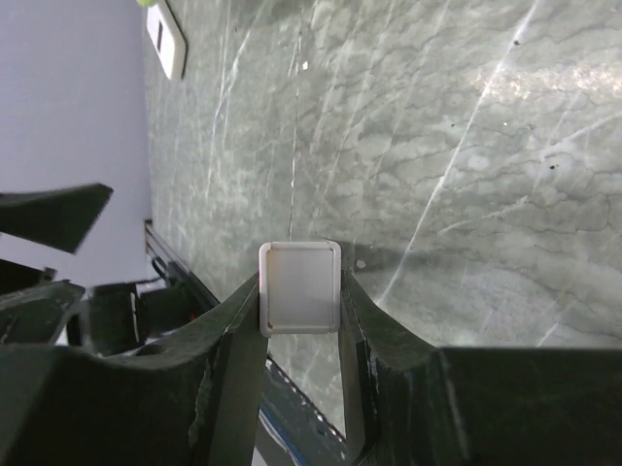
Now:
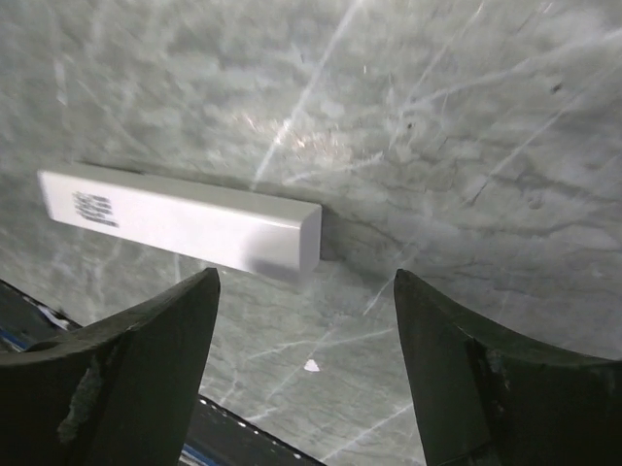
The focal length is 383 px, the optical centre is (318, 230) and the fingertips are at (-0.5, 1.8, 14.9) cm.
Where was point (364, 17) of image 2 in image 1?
[502, 82]
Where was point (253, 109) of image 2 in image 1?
[414, 172]
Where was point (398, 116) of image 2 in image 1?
[540, 160]
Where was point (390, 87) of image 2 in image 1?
[529, 135]
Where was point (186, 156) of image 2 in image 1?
[364, 217]
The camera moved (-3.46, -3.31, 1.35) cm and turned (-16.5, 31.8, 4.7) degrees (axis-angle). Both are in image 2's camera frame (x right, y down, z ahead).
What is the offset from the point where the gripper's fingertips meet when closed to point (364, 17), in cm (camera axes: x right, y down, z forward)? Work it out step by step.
Match in image 1: (502, 82)
Lens distortion: small
Without the rotation = (502, 82) rotated by (16.5, -31.8, -4.7) degrees = (268, -51)
Disparity in x = 268 - 364 = -96 px
Pixels from centre = 268 - 318 = -50 px
Depth = (focal length * move right - pixels from centre * move ahead) / disparity = (383 * (-3.46) - (-50) * 1.35) / (-96) = (-1325.18 - (-67.5)) / (-96) = -1257.68 / (-96) = 13.1 cm
Right of the camera = (x - centre x) * depth / focal length = (364 - 318) * 13.1 / 383 = 1.6 cm
Down from the camera = (y - centre y) * depth / focal length = (17 - 230) * 13.1 / 383 = -7.3 cm
From the fingertips = (right, down, depth) - fingertips = (1.6, -7.3, 13.1) - (-0.5, 1.8, 14.9) = (2.1, -9.1, -1.8) cm
Would closing now pinch that exact spot? no
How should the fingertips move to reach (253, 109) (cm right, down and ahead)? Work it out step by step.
Match in image 1: (414, 172)
Lens distortion: small
Without the rotation = (414, 172) rotated by (16.5, -31.8, -4.7) degrees = (182, 45)
Disparity in x = 182 - 253 = -71 px
Pixels from centre = 182 - 318 = -136 px
Depth = (focal length * move right - pixels from centre * move ahead) / disparity = (383 * (-3.46) - (-136) * 1.35) / (-71) = (-1325.18 - (-183.6)) / (-71) = -1141.58 / (-71) = 16.1 cm
Right of the camera = (x - centre x) * depth / focal length = (253 - 318) * 16.1 / 383 = -2.7 cm
Down from the camera = (y - centre y) * depth / focal length = (109 - 230) * 16.1 / 383 = -5.1 cm
From the fingertips = (right, down, depth) - fingertips = (-2.7, -5.1, 16.1) - (-0.5, 1.8, 14.9) = (-2.2, -6.9, 1.2) cm
Would closing now pinch that exact spot? no
